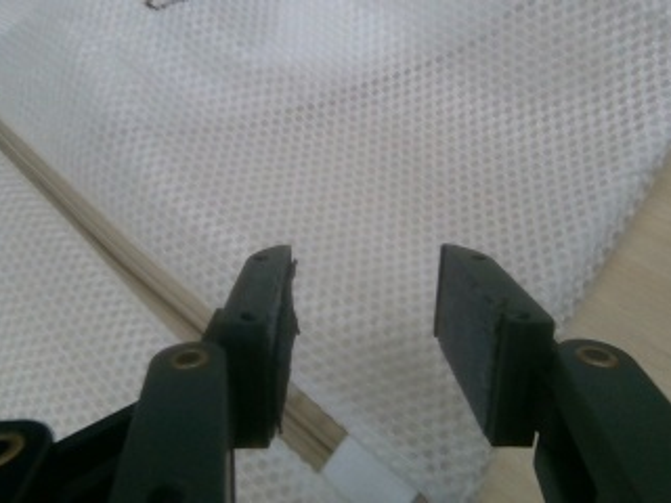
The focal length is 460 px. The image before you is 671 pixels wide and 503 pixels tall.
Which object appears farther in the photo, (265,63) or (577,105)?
(265,63)

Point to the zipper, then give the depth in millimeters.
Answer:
(107, 237), 184 millimeters

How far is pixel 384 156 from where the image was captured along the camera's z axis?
0.185 metres

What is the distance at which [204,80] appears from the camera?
218mm

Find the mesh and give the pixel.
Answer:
(405, 135)

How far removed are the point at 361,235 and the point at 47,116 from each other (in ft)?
0.577

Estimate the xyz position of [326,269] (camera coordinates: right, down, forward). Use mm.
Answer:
(-3, 6, 165)

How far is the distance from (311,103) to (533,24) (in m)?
0.098

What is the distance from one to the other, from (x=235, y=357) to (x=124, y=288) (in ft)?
0.396

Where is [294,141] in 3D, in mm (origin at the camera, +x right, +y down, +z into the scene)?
(-18, -47, 195)

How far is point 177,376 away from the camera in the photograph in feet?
0.201

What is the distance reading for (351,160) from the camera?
18.6 cm

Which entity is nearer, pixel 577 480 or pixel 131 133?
pixel 577 480

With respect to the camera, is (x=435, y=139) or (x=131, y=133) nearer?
(x=435, y=139)

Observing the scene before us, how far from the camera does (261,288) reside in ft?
0.278

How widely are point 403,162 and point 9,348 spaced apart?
168 mm

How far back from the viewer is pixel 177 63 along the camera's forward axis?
0.224 meters

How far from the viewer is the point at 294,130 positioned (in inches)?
7.77

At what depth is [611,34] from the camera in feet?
0.592
